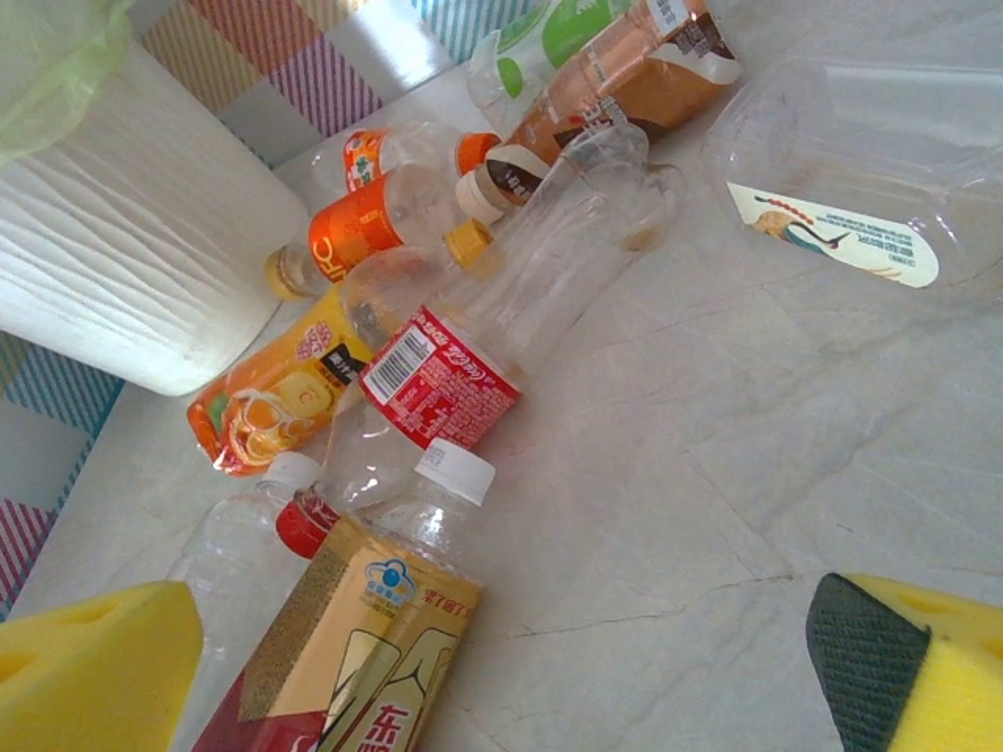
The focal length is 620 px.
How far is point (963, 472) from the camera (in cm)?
18.2
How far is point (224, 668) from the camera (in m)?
0.331
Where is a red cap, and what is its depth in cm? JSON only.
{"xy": [475, 144], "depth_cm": 37.9}
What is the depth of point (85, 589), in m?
0.471
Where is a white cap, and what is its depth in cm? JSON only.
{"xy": [447, 462], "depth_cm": 24.2}
